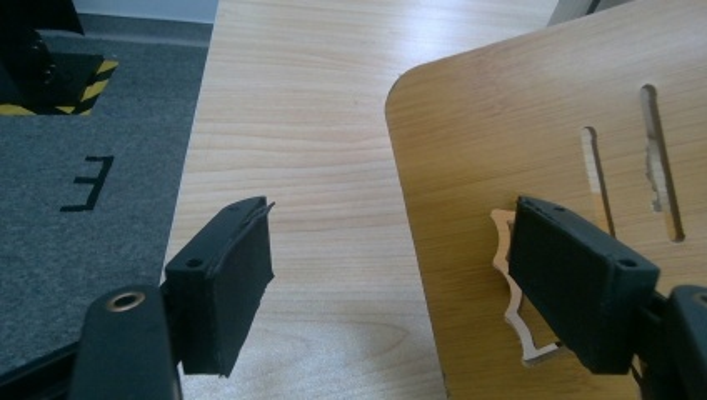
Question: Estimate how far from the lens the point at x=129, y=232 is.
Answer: About 871 millimetres

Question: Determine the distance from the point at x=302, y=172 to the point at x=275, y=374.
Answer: About 107 millimetres

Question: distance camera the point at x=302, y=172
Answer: About 204 millimetres

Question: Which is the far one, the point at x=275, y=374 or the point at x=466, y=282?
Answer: The point at x=275, y=374

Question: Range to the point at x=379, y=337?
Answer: About 148 millimetres

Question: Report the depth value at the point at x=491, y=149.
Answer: About 103 millimetres

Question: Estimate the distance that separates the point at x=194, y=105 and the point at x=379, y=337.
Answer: About 1267 millimetres

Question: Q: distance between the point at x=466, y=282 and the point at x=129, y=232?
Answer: About 964 millimetres

